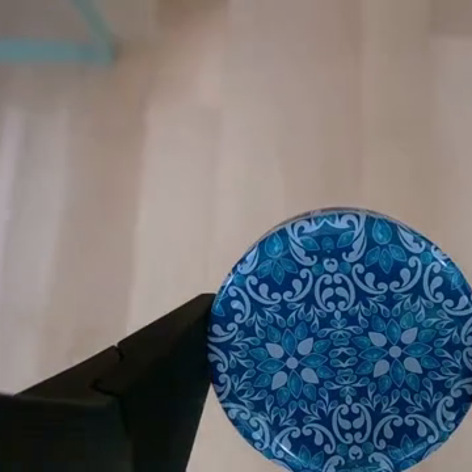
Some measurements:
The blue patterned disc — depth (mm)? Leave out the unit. 93
